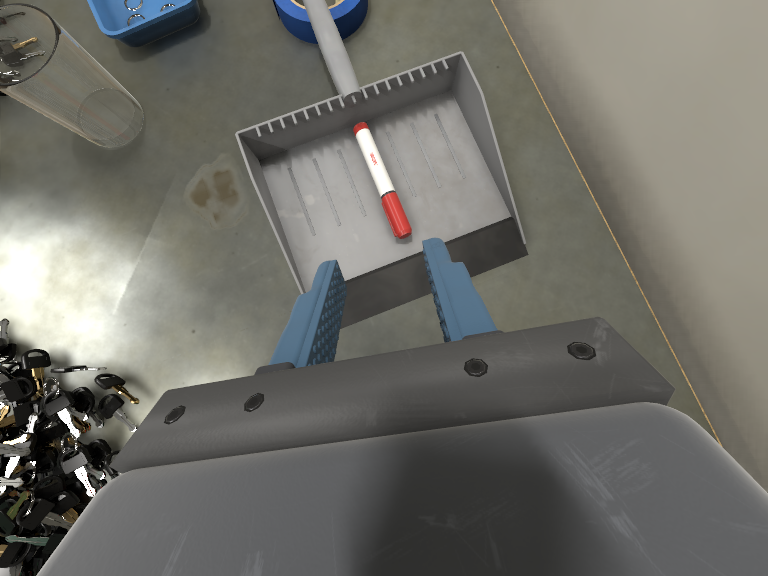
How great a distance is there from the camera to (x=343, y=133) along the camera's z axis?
1.055ft

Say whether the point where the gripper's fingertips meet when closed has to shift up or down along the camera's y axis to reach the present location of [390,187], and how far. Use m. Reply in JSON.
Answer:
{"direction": "up", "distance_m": 0.094}

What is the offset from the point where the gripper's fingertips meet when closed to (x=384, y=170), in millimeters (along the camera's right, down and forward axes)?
(1, -114, 146)

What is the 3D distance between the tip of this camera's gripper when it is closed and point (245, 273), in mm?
215

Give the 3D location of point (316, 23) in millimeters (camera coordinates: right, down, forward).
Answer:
(-67, -264, 278)

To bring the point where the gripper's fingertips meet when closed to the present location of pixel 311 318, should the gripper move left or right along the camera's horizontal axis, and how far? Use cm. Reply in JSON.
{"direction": "left", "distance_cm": 2.8}

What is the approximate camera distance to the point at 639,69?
0.26 metres

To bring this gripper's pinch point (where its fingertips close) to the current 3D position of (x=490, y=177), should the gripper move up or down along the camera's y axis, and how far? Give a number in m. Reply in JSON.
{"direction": "up", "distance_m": 0.112}

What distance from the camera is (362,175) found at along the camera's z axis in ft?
1.03

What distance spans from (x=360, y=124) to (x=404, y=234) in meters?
0.13

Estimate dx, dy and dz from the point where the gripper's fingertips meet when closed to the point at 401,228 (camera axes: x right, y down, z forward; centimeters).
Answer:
(1.9, -4.9, 13.5)

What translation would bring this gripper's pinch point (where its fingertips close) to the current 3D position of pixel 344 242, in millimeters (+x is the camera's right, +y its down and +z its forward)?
(-43, -37, 152)

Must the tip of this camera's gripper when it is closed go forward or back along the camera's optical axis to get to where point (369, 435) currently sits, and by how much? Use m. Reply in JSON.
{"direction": "back", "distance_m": 0.099}

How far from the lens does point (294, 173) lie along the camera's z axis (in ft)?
1.04

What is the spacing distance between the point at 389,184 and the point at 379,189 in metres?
0.01

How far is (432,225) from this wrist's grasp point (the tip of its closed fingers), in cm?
17.2

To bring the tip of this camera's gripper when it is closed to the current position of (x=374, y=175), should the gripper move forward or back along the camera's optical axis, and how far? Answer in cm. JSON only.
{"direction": "forward", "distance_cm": 14.7}

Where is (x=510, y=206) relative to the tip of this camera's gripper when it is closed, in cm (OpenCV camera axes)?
(13.7, -7.6, 14.9)

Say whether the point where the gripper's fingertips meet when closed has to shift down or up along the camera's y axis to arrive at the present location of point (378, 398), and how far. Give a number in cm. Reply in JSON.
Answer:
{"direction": "down", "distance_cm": 3.5}
